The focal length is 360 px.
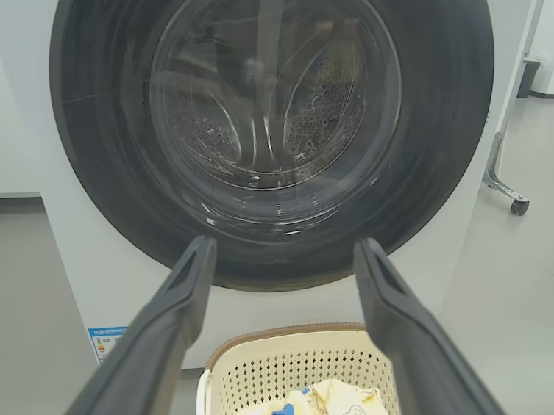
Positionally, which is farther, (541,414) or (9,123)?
(9,123)

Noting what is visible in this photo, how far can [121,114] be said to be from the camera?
15.40 inches

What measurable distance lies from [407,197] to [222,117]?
10.04 inches

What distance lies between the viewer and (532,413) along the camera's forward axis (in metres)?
0.581

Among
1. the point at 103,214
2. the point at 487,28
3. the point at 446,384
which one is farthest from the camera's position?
the point at 103,214

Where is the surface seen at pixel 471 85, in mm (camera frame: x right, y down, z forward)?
(216, -135, 392)

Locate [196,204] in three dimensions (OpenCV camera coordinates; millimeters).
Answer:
(-104, -4, 465)

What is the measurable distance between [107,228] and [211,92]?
0.217m

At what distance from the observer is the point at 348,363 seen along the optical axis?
1.903 ft

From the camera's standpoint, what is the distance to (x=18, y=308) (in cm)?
76.7

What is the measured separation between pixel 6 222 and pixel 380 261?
4.276 feet

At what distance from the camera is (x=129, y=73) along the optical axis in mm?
376

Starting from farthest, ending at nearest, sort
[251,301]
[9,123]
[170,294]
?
[9,123] → [251,301] → [170,294]

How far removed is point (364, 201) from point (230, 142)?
0.629 ft

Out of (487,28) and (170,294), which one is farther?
(487,28)

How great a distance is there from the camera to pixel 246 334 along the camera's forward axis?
1.763ft

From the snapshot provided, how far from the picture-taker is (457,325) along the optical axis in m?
0.746

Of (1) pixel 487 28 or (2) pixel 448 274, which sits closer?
(1) pixel 487 28

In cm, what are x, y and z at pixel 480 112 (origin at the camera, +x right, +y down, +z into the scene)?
(23.2, -10.8, 40.4)

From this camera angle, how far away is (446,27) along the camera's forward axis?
0.365 meters

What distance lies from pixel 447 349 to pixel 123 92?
1.308 ft

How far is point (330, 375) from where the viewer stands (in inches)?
23.21

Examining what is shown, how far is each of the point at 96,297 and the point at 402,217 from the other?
0.433 metres
